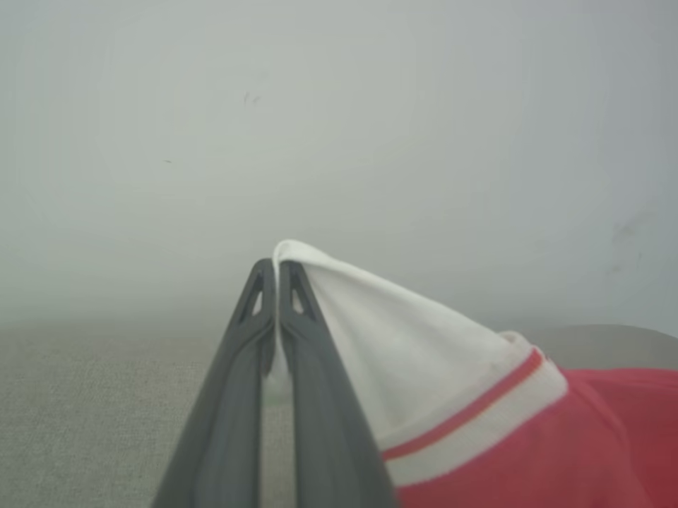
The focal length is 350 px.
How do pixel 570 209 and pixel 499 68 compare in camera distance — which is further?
pixel 570 209

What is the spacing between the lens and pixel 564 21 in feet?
1.61

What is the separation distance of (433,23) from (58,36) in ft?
1.54

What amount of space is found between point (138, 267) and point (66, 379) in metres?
0.23

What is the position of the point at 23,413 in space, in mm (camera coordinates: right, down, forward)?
(-266, 138, 259)

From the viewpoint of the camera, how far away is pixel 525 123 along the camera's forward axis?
0.54m

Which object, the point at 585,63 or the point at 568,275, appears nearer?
the point at 585,63

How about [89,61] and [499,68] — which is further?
[499,68]

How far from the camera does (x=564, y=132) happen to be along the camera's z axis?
0.56 metres

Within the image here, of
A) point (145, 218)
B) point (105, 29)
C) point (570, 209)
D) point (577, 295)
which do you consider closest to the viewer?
point (105, 29)

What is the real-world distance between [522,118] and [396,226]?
0.24 m

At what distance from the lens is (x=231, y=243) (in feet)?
1.71

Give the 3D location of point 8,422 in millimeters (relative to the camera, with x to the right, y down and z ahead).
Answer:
(-272, 142, 249)

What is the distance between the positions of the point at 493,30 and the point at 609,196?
1.200 feet

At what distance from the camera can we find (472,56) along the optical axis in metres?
0.48

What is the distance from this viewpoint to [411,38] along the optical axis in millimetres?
454

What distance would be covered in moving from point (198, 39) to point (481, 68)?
380 mm

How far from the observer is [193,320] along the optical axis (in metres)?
0.57

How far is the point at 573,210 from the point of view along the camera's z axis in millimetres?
636

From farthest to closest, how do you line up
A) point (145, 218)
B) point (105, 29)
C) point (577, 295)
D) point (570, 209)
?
point (577, 295)
point (570, 209)
point (145, 218)
point (105, 29)

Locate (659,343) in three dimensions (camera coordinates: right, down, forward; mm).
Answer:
(490, 139, 575)

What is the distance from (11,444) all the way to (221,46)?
0.46m

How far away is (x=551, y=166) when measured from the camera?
586 mm
